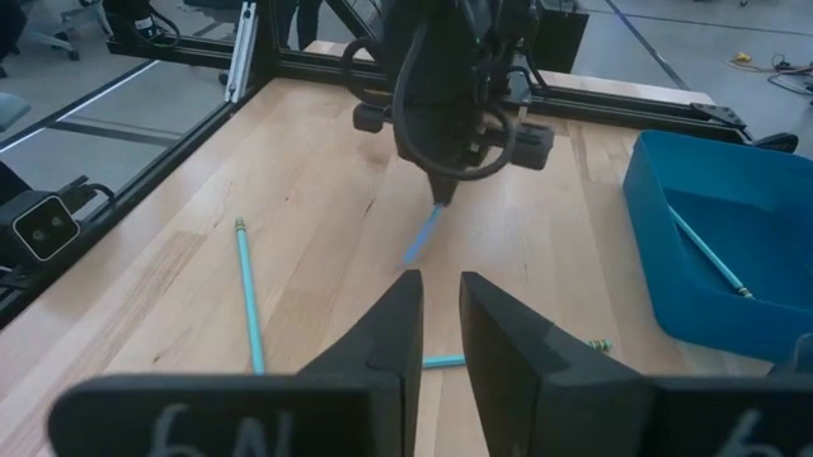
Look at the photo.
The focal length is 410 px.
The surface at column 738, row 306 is 2.2 inches above the table.
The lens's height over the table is 11.0 inches.
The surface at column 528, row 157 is 4.1 inches above the table.
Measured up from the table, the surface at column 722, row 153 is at 2.2 inches.
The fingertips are 7.6 inches off the table.
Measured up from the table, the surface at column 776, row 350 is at 0.7 inches.
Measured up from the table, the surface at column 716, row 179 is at 1.0 inches.
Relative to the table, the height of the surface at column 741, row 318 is 1.7 inches.
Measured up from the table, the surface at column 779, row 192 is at 1.2 inches.
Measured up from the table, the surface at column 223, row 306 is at 0.0 inches.
